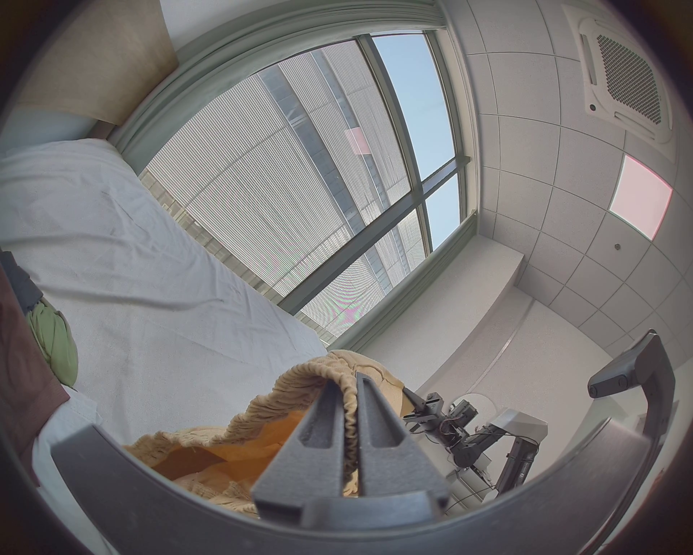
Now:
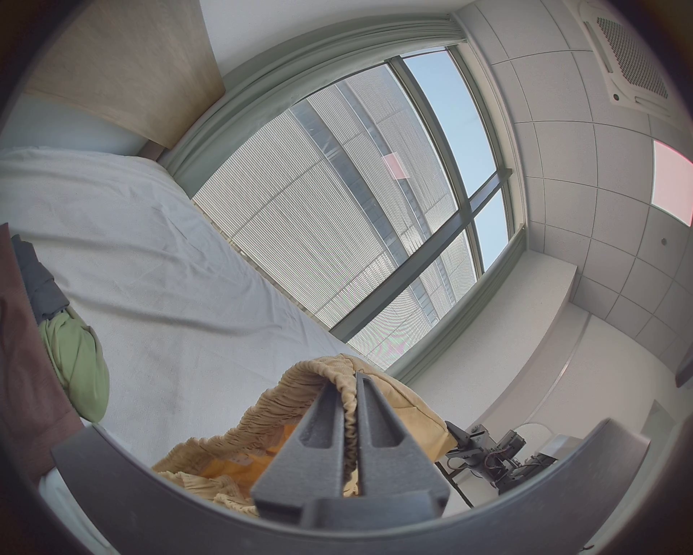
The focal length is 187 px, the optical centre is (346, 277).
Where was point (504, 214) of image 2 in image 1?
[458, 198]
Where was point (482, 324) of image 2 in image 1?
[427, 299]
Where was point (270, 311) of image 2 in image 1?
[214, 286]
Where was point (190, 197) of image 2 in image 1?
[138, 173]
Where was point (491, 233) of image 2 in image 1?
[443, 216]
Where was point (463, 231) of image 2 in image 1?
[414, 211]
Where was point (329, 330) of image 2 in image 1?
[280, 300]
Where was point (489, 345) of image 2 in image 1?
[433, 320]
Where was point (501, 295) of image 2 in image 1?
[448, 274]
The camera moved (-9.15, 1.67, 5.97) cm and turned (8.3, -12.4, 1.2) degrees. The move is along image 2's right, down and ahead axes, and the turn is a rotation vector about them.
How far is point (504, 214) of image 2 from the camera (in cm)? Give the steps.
In image 1: (458, 198)
Lens distortion: too large to triangulate
Estimated depth ≈ 186.8 cm
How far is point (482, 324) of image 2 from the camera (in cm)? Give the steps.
In image 1: (427, 299)
Lens distortion: too large to triangulate
Estimated depth ≈ 181.9 cm
